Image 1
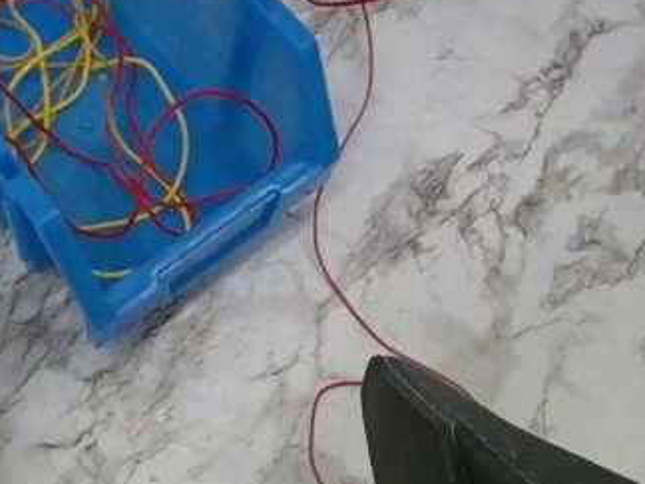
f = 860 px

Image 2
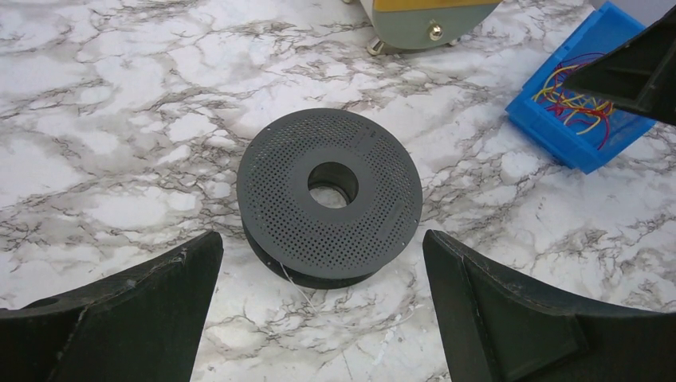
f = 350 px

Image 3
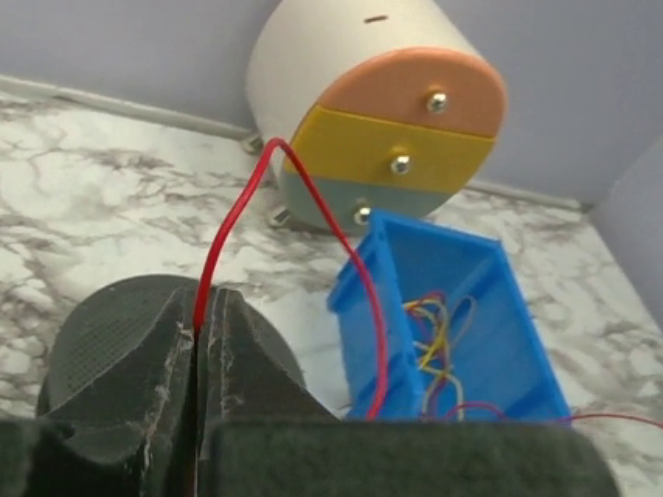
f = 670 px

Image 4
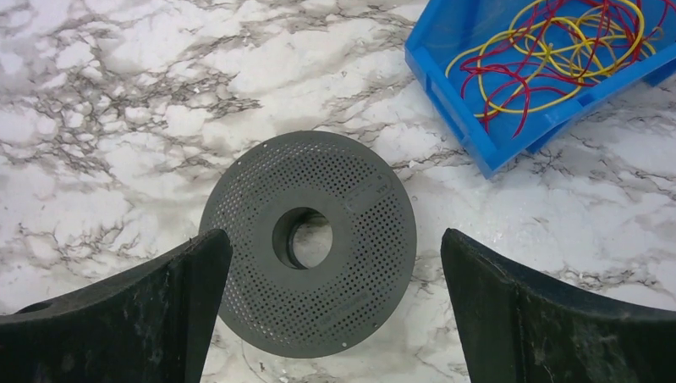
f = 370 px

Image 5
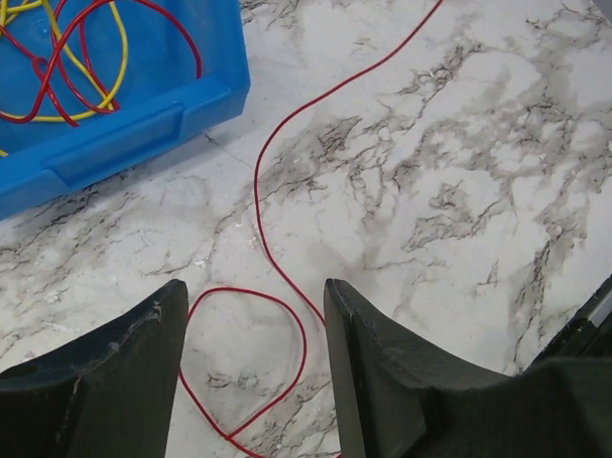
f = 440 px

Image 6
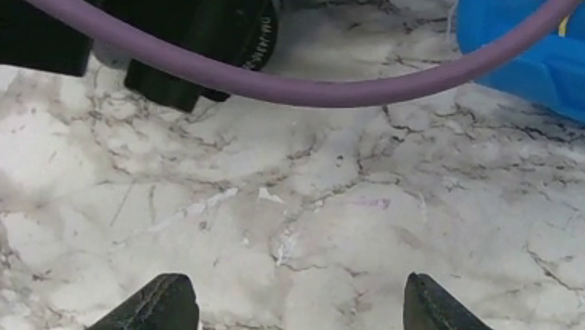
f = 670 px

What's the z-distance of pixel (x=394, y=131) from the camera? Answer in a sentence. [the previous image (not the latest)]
From where the picture was taken, pixel (x=394, y=131) is about 324 mm away.
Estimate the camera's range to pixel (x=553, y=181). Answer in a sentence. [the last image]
Pixel (x=553, y=181) sits 288 mm from the camera.
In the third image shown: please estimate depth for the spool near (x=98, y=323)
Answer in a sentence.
From the lens, the spool near (x=98, y=323) is about 487 mm away.
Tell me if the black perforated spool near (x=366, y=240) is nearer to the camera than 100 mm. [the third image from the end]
no
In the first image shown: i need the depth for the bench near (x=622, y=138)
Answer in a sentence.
Measured from the camera, the bench near (x=622, y=138) is 549 mm away.
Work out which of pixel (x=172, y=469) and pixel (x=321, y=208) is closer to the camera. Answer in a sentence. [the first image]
In the comparison between pixel (x=172, y=469) and pixel (x=321, y=208), the closer to the camera is pixel (x=172, y=469).
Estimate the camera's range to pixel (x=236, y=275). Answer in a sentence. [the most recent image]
The camera is separated from pixel (x=236, y=275) by 341 mm.
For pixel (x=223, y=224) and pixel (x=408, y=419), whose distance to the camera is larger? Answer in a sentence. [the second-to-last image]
From the camera's viewpoint, the farther of pixel (x=223, y=224) and pixel (x=408, y=419) is pixel (x=223, y=224).
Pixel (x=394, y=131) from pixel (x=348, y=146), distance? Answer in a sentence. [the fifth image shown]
Pixel (x=394, y=131) and pixel (x=348, y=146) are 41 mm apart.
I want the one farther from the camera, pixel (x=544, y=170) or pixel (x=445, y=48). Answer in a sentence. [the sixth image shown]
Between pixel (x=445, y=48) and pixel (x=544, y=170), the one that lies farther from the camera is pixel (x=445, y=48).
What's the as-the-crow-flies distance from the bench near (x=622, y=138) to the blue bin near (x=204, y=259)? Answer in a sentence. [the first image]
From the bench near (x=622, y=138) to the blue bin near (x=204, y=259) it is 272 mm.
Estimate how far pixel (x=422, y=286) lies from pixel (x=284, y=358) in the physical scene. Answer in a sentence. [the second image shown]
Measured in 3D, the distance from pixel (x=284, y=358) to pixel (x=422, y=286) is 175 mm.
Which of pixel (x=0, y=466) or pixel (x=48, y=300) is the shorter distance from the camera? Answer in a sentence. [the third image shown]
Between pixel (x=0, y=466) and pixel (x=48, y=300), the one that comes first in depth is pixel (x=0, y=466).
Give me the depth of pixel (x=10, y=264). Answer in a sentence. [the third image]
The scene depth at pixel (x=10, y=264) is 561 mm.
